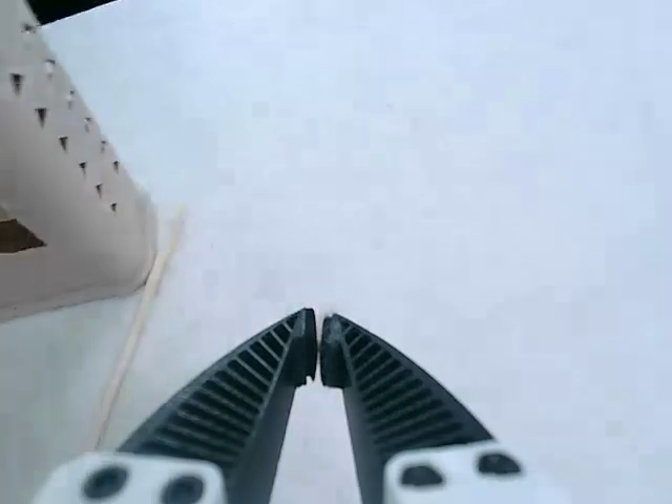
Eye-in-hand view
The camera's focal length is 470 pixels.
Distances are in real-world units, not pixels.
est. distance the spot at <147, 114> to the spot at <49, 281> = 5.5 inches
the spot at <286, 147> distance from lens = 12.2 inches
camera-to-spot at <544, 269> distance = 10.4 inches
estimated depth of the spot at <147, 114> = 12.8 inches
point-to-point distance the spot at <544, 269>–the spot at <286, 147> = 6.9 inches
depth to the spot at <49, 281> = 9.4 inches
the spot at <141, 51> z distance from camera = 14.0 inches
